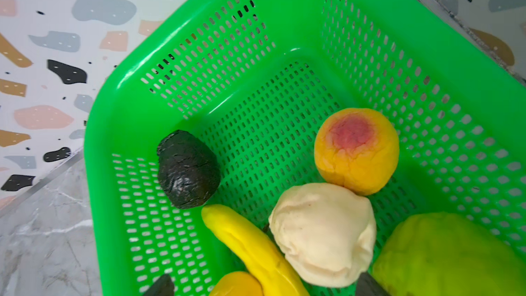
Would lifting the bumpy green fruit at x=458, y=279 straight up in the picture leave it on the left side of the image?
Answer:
no
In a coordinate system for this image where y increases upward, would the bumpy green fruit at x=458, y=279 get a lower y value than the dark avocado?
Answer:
yes
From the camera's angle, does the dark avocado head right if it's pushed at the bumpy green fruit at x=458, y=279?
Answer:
yes
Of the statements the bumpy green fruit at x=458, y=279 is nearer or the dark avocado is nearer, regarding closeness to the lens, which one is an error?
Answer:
the dark avocado is nearer
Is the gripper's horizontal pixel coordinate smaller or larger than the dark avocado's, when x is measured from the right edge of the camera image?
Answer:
smaller
